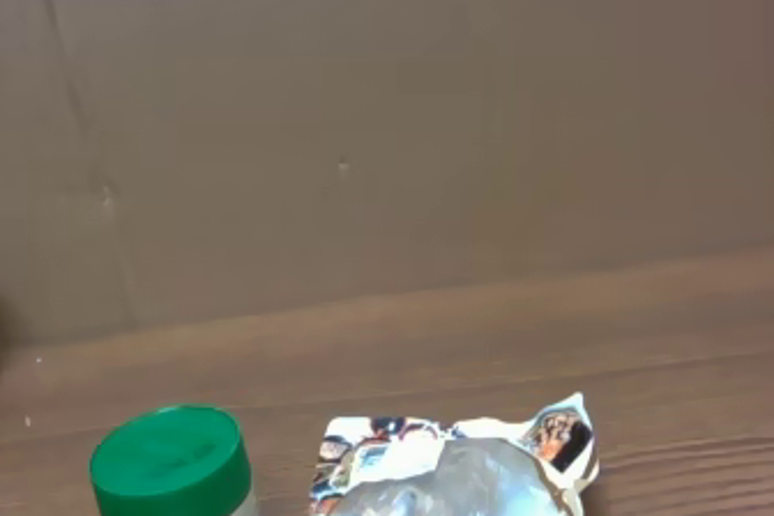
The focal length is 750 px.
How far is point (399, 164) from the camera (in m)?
0.597
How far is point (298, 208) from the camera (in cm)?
61.4
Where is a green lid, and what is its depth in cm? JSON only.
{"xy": [171, 471], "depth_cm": 29.8}
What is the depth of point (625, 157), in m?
0.594
